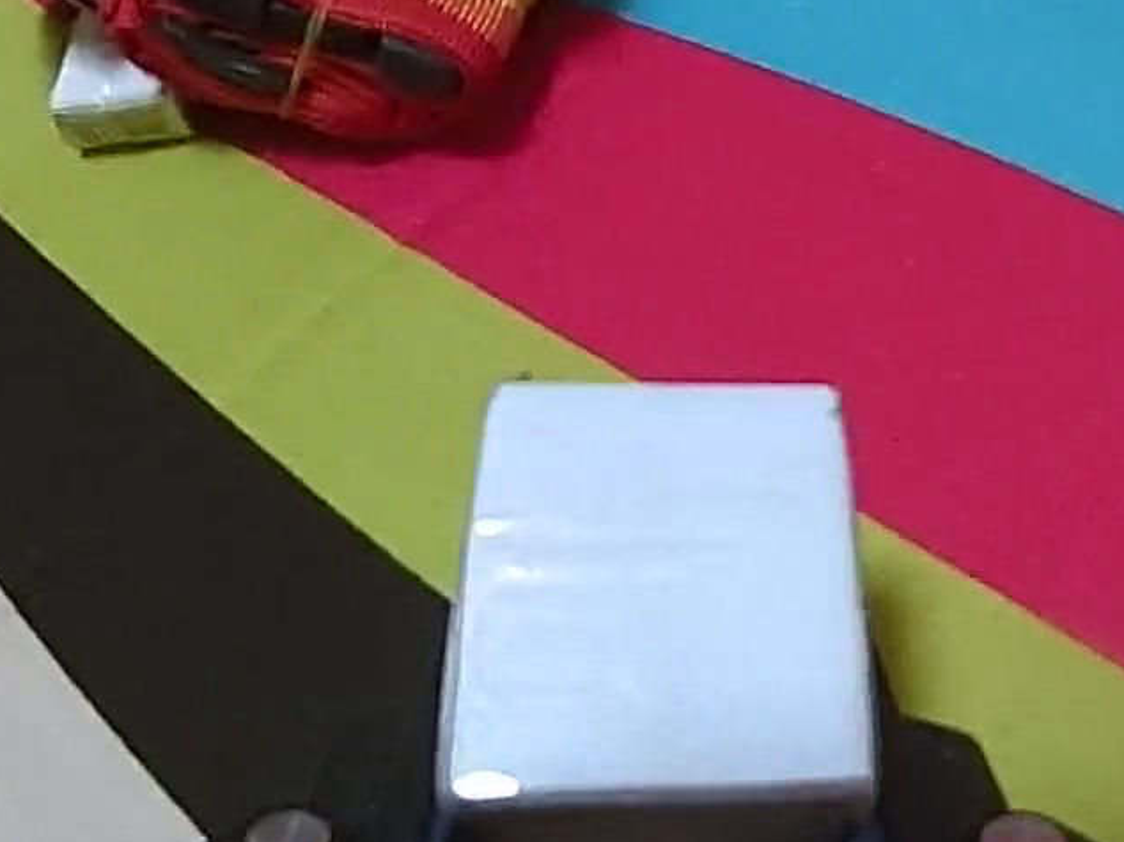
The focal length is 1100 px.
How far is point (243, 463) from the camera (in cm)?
17.9
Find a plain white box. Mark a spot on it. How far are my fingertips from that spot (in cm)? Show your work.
Where the fingertips would meet: at (664, 685), depth: about 12.9 cm
Plain white box: at (656, 612), depth: about 9.7 cm
Forward = object depth - fingertip depth = 9.7 - 12.9 = -3.2 cm
Right of the fingertips: about -0.1 cm
Down from the fingertips: about -1.6 cm
Distance = sqrt(forward^2 + right^2 + down^2) = sqrt((-3.2)^2 + (-0.1)^2 + (-1.6)^2) = 3.6 cm
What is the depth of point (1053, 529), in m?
0.16
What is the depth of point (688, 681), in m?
0.09
